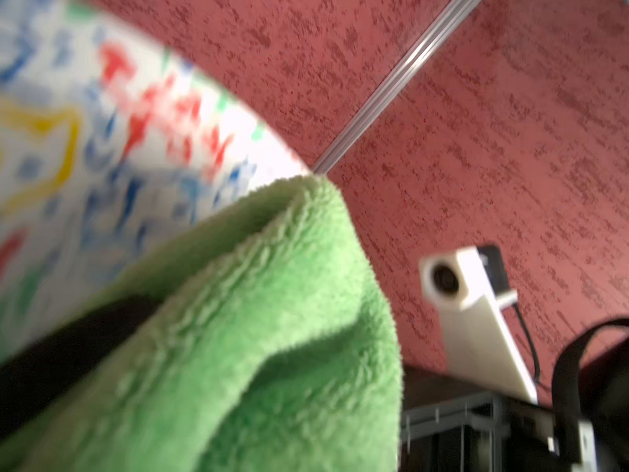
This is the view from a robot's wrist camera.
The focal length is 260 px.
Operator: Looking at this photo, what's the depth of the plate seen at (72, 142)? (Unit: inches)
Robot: 2.6 inches.
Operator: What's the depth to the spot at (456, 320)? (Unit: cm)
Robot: 16.7 centimeters.
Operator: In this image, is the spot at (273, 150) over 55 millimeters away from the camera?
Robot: Yes.
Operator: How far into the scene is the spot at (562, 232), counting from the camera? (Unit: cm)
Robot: 50.4 centimeters.
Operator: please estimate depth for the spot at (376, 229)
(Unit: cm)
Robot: 70.9 centimeters.
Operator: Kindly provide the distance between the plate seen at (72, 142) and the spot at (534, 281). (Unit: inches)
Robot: 27.6 inches.
